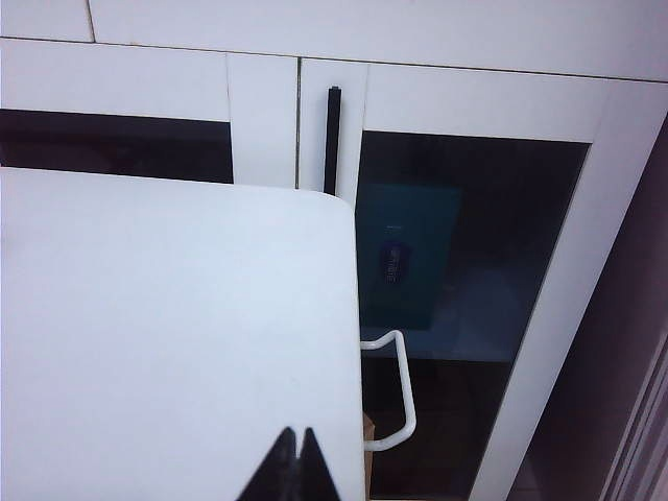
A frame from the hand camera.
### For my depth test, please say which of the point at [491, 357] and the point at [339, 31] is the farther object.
I think the point at [491, 357].

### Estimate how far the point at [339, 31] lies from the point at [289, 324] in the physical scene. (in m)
Close to 0.312 meters.

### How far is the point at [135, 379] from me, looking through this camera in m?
I'd say 0.256 meters.

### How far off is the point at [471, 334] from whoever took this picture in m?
The depth is 0.704 meters.

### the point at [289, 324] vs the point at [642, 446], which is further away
The point at [642, 446] lies farther out.

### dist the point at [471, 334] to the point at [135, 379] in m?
0.545 meters or so.

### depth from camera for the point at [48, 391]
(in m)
Estimated at 0.245 meters.

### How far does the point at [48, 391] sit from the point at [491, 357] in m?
About 0.617 meters.

